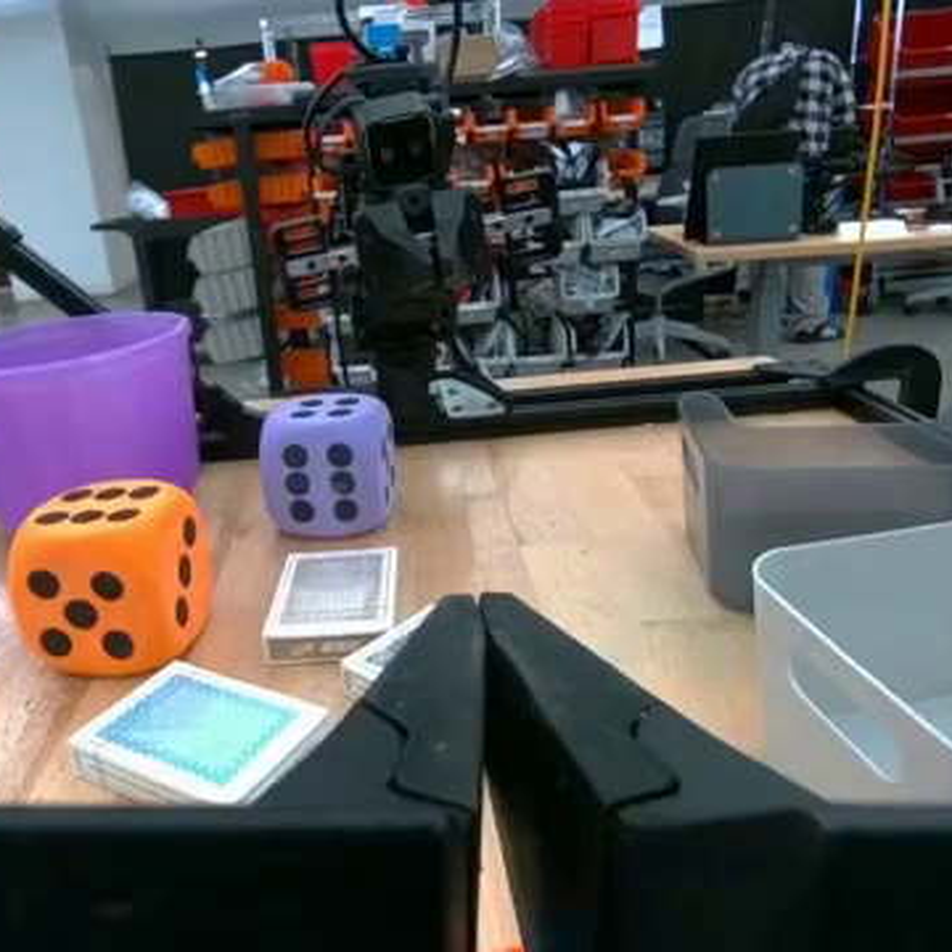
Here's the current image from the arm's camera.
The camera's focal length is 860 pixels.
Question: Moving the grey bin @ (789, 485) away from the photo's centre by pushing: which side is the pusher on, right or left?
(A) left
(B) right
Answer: (A)

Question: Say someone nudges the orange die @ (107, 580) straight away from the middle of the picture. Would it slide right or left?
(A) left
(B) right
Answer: (A)

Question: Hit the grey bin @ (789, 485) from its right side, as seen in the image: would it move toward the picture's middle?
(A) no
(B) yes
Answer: (B)

